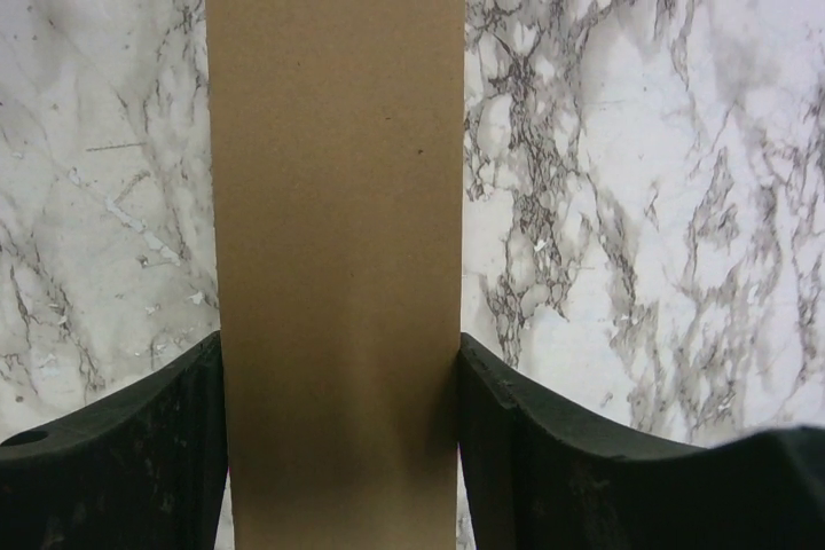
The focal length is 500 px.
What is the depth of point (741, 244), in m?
0.36
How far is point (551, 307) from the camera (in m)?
0.34
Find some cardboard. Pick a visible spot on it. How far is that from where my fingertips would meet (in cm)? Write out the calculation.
Where the fingertips would meet: pixel (345, 341), depth ≈ 14.9 cm
Cardboard: pixel (337, 73), depth ≈ 11.3 cm
Forward = object depth - fingertip depth = 11.3 - 14.9 = -3.6 cm
Right of the fingertips ≈ -0.1 cm
Down from the fingertips ≈ -6.5 cm
Total distance = √(forward² + right² + down²) = √((-3.6)² + (-0.1)² + (-6.5)²) = 7.4 cm
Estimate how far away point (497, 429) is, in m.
0.09
